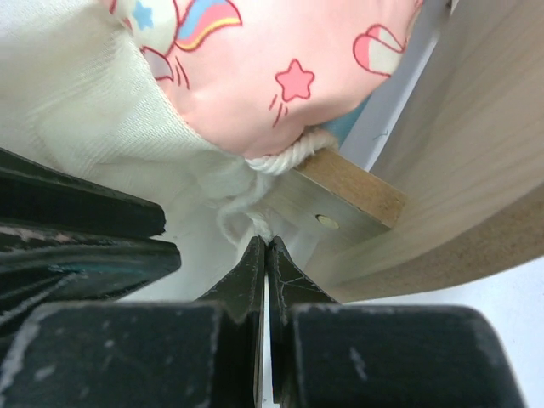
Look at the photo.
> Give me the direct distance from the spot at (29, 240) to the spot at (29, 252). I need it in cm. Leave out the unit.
0.3
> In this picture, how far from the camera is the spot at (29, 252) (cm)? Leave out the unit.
7.5
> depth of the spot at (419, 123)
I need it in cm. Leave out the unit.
13.3
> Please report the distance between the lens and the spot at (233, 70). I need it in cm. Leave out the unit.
7.3
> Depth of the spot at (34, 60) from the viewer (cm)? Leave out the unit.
8.6
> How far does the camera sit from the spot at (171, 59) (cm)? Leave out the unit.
7.5
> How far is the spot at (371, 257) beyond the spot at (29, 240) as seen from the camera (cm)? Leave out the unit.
2.3
